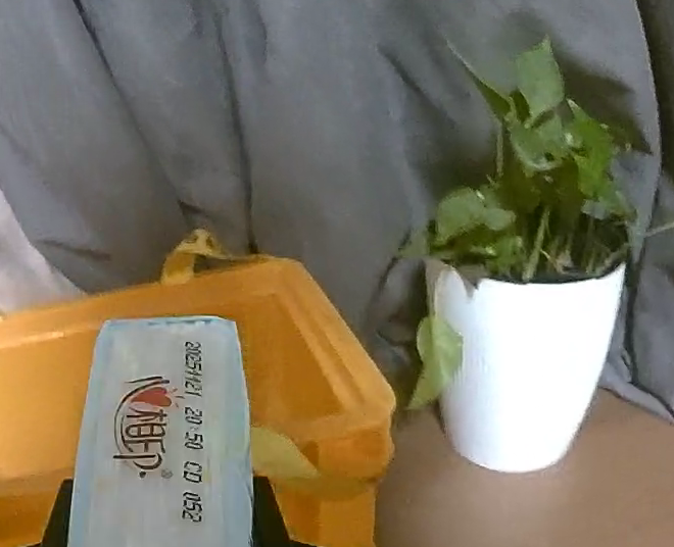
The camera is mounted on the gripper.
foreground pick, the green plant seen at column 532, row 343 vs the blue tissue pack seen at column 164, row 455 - the blue tissue pack
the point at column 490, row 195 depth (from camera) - 36.4cm
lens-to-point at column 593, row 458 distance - 42.8cm
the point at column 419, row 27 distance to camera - 46.4cm
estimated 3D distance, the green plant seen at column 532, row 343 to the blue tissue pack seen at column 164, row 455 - 31.1cm
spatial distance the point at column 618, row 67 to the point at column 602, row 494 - 29.0cm
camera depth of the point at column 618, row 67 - 40.4cm
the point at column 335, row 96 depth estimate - 40.7cm
